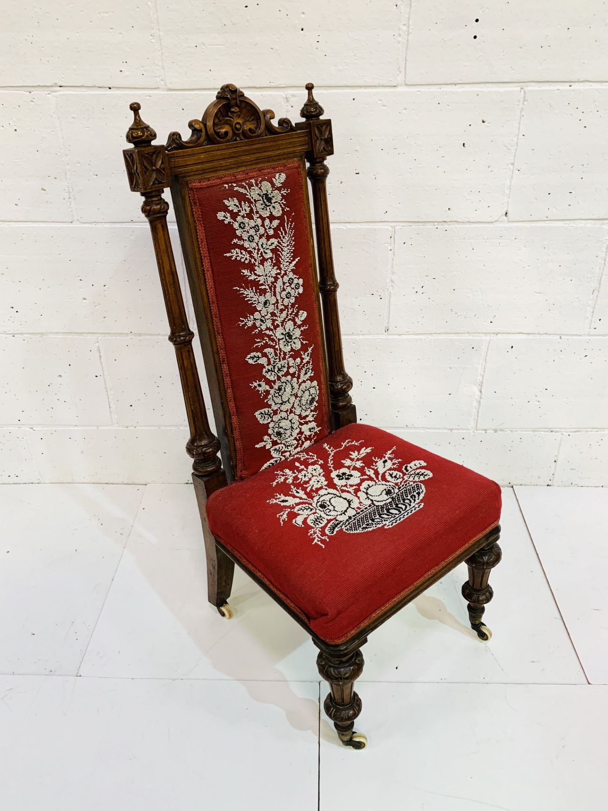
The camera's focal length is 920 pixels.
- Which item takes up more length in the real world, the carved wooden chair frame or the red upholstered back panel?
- The carved wooden chair frame.
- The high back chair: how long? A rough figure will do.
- About 4 ft.
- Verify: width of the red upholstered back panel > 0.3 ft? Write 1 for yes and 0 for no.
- 1
